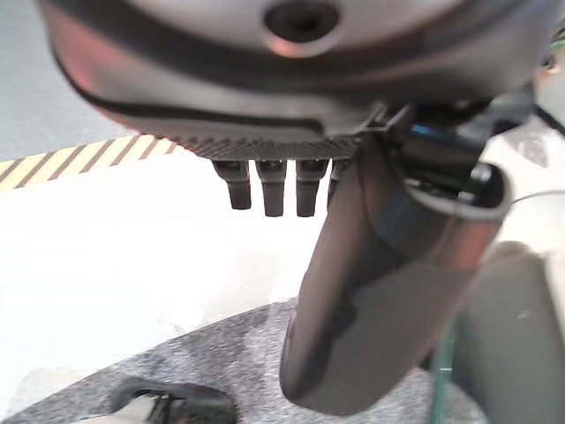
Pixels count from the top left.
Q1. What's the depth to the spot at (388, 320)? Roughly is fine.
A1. approx. 6 centimetres

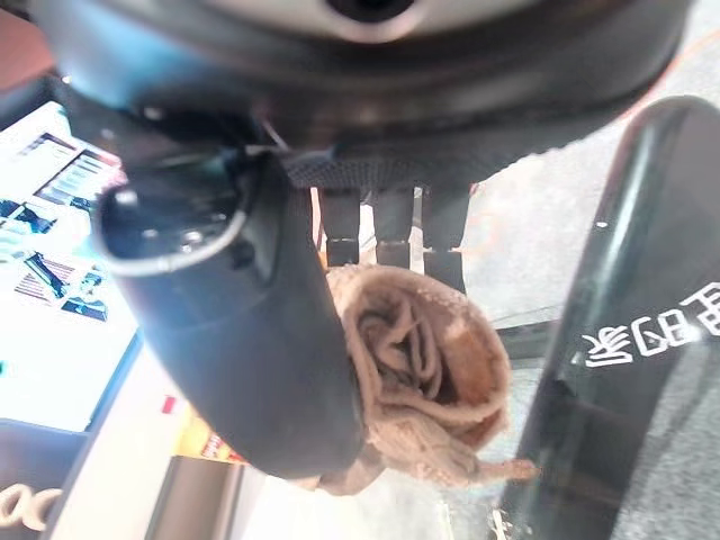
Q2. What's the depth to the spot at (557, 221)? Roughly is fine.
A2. approx. 30 centimetres

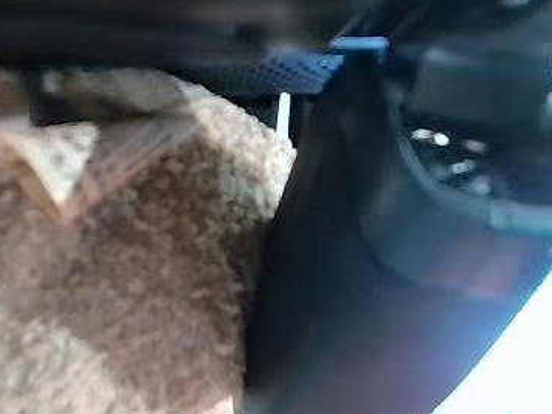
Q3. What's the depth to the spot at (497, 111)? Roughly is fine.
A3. approx. 6 centimetres

